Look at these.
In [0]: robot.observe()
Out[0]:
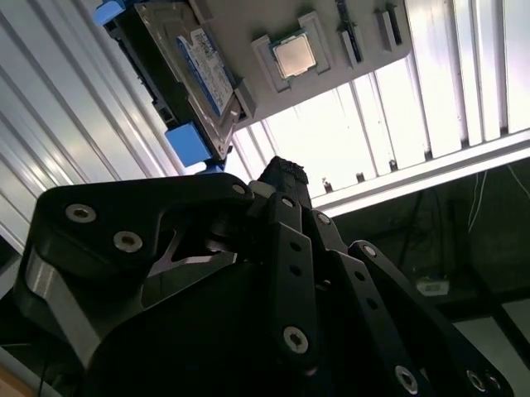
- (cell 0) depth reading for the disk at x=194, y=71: 22.4 cm
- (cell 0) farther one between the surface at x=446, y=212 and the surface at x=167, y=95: the surface at x=446, y=212
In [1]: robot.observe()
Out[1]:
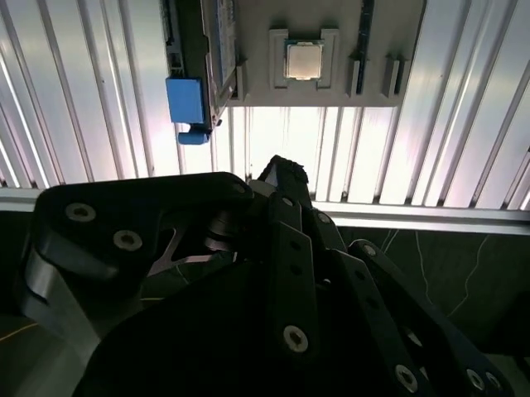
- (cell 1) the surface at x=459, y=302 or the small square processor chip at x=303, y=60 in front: the small square processor chip at x=303, y=60
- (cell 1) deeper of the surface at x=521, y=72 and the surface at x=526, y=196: the surface at x=526, y=196
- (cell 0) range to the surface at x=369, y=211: 138.3 cm
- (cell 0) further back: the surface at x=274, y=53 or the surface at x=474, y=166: the surface at x=474, y=166
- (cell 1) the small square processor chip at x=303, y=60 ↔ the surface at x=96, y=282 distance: 29.2 cm
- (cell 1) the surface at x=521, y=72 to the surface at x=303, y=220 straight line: 34.0 cm
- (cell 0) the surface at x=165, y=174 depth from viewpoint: 40.7 cm
